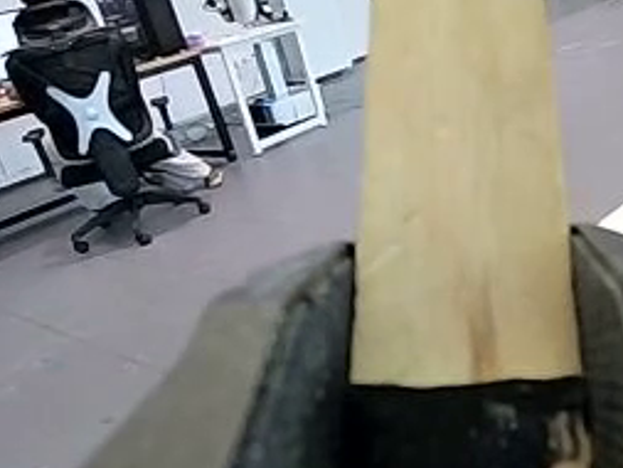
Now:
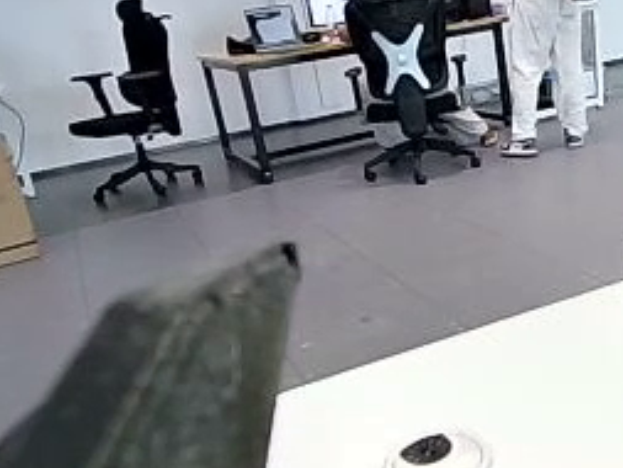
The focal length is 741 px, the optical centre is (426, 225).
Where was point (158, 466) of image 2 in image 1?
on the gripper
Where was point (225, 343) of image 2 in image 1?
on the gripper
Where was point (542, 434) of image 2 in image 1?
out of view
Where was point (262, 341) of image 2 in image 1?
on the gripper
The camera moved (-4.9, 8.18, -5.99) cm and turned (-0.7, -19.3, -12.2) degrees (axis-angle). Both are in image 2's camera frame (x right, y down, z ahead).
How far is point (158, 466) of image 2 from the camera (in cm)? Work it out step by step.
In image 1: it moves with the camera, so can't triangulate
Depth by eye ≈ 6.3 cm
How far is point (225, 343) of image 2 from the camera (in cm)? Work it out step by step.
In image 1: it moves with the camera, so can't triangulate
Depth by eye ≈ 7.6 cm
